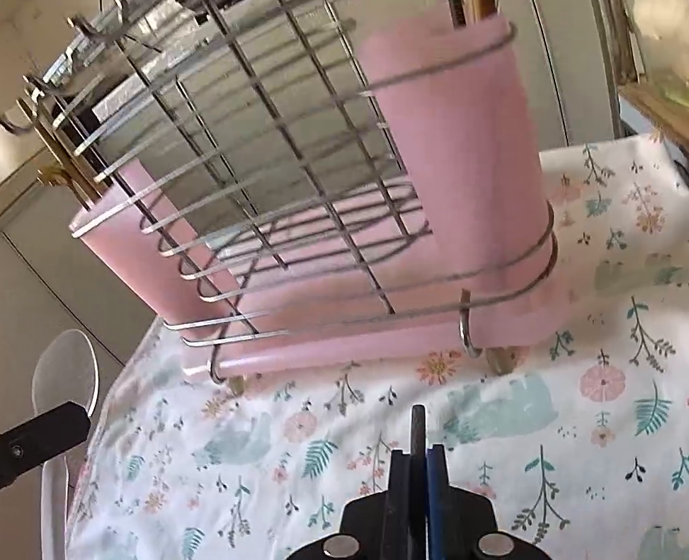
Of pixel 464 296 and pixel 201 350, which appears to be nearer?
pixel 464 296

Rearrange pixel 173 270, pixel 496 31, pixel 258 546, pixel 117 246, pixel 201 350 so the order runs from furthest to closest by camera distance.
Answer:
pixel 201 350 > pixel 173 270 > pixel 117 246 > pixel 258 546 > pixel 496 31

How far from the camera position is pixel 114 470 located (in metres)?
0.303

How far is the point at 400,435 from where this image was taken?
0.215m

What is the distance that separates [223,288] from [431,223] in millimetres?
170

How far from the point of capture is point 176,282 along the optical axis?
26.8cm

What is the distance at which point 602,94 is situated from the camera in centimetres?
77.6

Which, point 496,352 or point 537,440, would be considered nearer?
point 537,440

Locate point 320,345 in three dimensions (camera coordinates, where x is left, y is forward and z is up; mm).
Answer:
(14, 246, -37)

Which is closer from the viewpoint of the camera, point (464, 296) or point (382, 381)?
point (464, 296)

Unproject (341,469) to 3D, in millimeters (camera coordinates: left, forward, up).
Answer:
(4, 214, -99)

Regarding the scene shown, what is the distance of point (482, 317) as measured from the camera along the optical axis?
20.2 centimetres

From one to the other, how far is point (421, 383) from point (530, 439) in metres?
0.070

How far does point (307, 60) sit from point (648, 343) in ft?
2.868

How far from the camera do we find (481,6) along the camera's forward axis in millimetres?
124

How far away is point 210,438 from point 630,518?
10.15 inches

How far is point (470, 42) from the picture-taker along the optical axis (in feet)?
0.401

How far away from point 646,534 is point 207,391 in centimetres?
30.4

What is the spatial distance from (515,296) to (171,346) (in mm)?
318

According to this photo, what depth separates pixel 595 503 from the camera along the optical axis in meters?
0.141

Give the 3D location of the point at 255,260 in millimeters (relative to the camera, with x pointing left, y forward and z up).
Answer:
(69, 332, 16)

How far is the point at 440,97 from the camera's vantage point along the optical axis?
0.137m

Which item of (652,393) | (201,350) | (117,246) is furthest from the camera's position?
(201,350)
